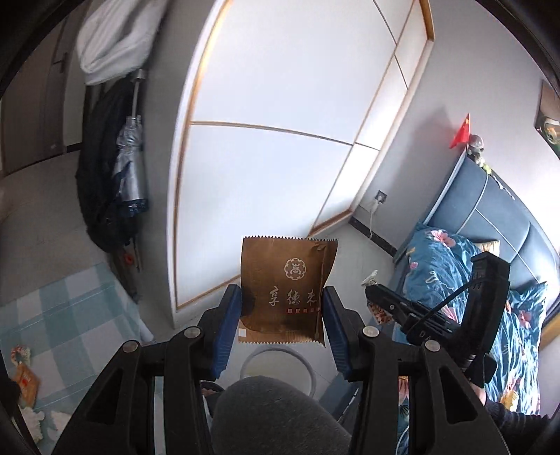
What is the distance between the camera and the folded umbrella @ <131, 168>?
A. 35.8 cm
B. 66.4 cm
A.
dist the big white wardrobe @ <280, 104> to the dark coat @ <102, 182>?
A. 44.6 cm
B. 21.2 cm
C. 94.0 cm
A.
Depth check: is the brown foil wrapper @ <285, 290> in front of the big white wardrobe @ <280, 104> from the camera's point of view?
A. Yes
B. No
A.
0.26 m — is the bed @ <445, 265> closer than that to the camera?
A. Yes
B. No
B.
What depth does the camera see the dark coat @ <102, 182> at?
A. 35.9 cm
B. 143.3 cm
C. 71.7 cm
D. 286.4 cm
A.
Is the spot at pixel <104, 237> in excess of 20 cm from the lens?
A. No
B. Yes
B.
